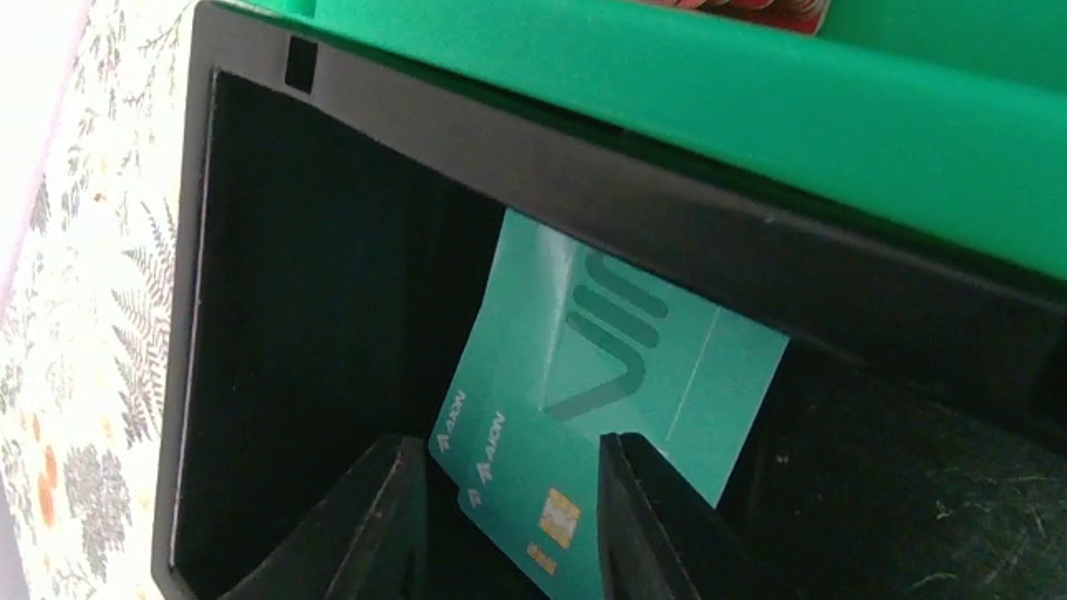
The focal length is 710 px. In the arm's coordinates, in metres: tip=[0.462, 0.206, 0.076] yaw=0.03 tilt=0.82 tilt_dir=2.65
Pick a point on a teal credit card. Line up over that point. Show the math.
Teal credit card: at (603, 355)
Spot straight below the gripper: (690, 399)
Gap right in the image ≈ -0.018 m
Gap up in the image ≈ 0.005 m
Image right, in the arm's axes = (cos(yaw), sin(yaw)) = (cos(0.03), sin(0.03)) = (1.000, 0.030)
Image up, in the arm's axes = (-sin(yaw), cos(yaw)) = (-0.030, 1.000)
Move = gap right * image right + gap up * image up = -0.018 * (1.000, 0.030) + 0.005 * (-0.030, 1.000) = (-0.018, 0.004) m
Goal = tip + move = (0.462, 0.206) + (-0.018, 0.004) = (0.444, 0.210) m
Distance to move = sqrt((-0.018)^2 + 0.004^2) = 0.018 m
Lined up to begin with (within 0.02 m)? 0.018 < 0.02, so yes
